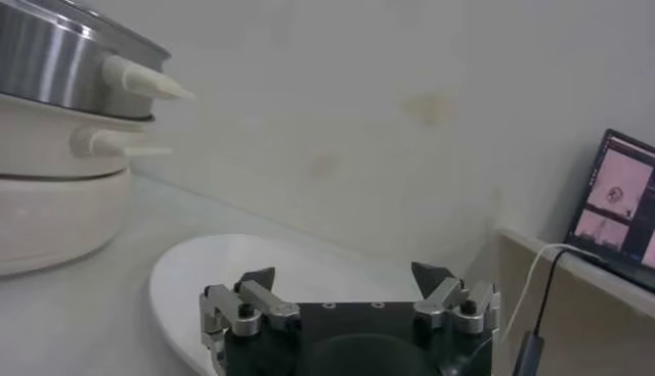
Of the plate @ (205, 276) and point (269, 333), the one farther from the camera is the plate @ (205, 276).
